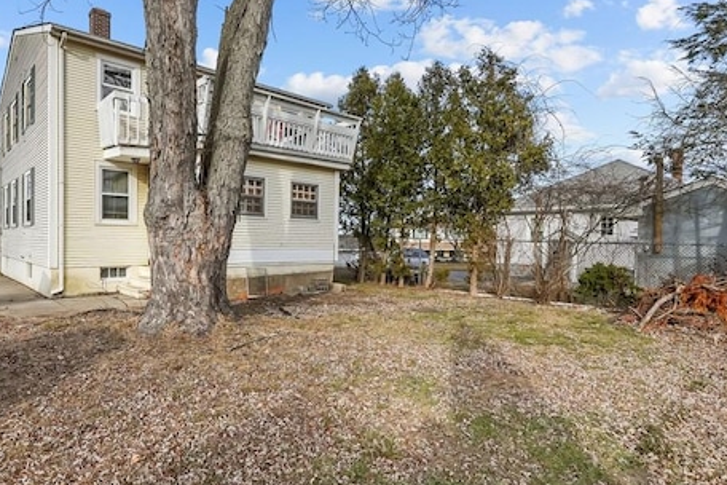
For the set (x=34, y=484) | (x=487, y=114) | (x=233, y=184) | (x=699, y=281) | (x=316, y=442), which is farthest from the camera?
(x=487, y=114)

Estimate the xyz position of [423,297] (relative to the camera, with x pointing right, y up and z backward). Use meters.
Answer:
(1.31, -1.26, -10.96)

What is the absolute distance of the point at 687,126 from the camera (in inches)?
341

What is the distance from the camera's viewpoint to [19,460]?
2.62 metres

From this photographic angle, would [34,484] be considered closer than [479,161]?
Yes

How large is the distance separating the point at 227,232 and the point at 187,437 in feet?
8.97

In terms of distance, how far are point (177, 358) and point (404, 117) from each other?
1017 centimetres

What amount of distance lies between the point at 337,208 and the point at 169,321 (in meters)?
9.16

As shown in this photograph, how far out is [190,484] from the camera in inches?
102

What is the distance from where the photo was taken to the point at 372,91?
48.4 ft

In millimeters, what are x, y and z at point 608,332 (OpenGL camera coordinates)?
(3657, -1350, -7586)

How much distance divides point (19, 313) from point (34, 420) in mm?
5345

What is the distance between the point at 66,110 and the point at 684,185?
52.4ft

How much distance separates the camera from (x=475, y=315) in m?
8.57

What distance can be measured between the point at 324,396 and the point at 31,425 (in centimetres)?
218

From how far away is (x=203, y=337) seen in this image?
16.3 ft

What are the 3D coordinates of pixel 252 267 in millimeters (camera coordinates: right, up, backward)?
(-2924, -632, -11674)

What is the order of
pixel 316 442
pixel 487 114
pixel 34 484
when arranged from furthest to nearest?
pixel 487 114, pixel 316 442, pixel 34 484

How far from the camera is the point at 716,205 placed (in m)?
14.8

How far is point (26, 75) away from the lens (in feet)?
35.4

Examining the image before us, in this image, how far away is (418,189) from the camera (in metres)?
13.0

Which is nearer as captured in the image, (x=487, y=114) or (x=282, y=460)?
(x=282, y=460)

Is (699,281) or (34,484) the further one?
(699,281)
